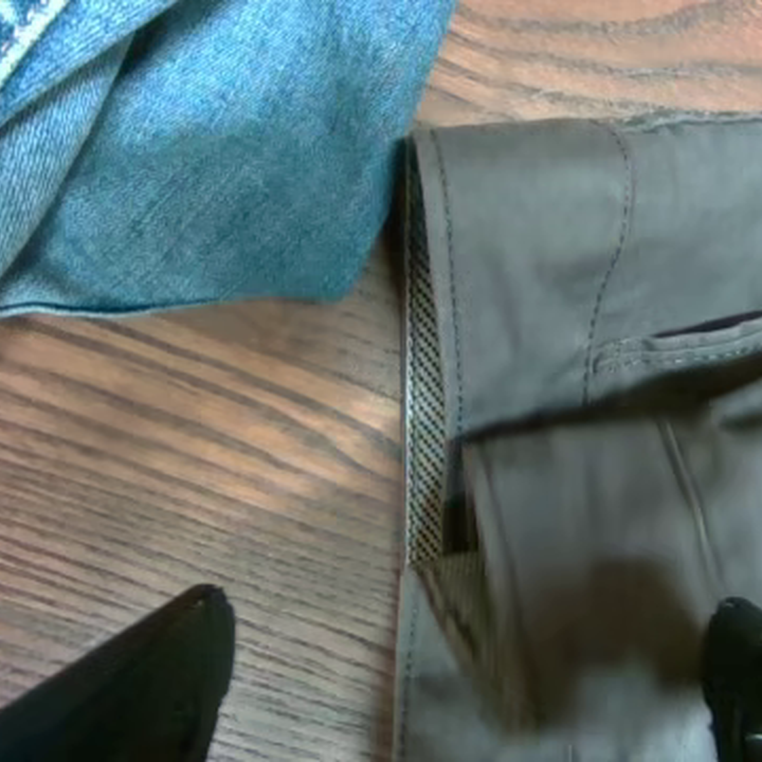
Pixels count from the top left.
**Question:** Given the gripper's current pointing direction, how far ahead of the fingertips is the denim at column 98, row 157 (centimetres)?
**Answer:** About 5.9 cm, forward only.

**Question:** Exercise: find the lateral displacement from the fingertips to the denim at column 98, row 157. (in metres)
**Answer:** 0.068 m to the left or so.

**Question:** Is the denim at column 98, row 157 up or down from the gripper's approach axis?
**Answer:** The gripper should go up.

